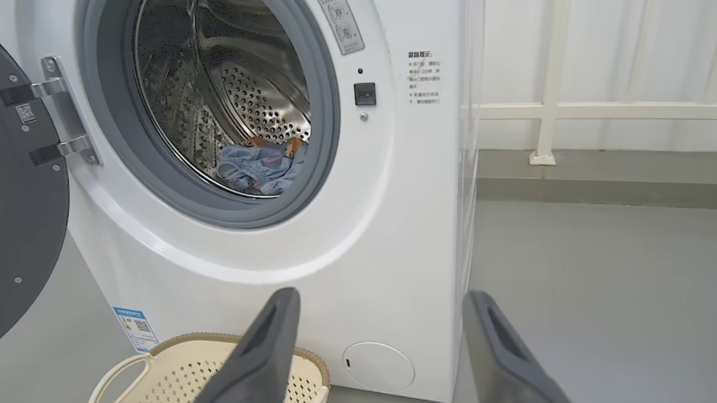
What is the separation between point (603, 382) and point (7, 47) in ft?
2.948

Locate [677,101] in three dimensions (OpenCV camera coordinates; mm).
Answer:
(796, -252, 1011)

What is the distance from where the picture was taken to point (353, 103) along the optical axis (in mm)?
421

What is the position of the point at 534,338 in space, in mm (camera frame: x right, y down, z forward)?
(301, 235, 682)

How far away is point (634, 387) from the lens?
571 millimetres

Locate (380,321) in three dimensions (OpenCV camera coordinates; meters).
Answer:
(0.028, 0.154, 0.517)

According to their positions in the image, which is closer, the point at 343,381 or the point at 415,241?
the point at 415,241

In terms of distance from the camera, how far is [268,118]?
2.631 feet

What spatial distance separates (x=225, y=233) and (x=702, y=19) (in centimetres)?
113.6

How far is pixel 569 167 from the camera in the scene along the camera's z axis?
43.83 inches

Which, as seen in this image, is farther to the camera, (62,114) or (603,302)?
(603,302)

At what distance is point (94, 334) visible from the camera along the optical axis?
2.716ft

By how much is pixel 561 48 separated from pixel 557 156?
308 mm

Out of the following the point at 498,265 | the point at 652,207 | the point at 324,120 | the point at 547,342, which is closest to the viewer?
the point at 324,120

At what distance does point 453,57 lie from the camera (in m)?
0.362

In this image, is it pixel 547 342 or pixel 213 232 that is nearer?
pixel 213 232

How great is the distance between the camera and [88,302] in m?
0.936

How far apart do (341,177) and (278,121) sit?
38.6 cm

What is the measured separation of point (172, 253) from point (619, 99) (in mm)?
1092

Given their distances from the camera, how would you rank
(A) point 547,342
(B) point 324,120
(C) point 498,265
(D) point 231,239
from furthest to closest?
(C) point 498,265 → (A) point 547,342 → (D) point 231,239 → (B) point 324,120

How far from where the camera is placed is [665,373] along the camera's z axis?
1.929ft

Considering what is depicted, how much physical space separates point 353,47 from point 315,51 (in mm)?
38

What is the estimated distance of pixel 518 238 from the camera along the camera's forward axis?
3.203 feet
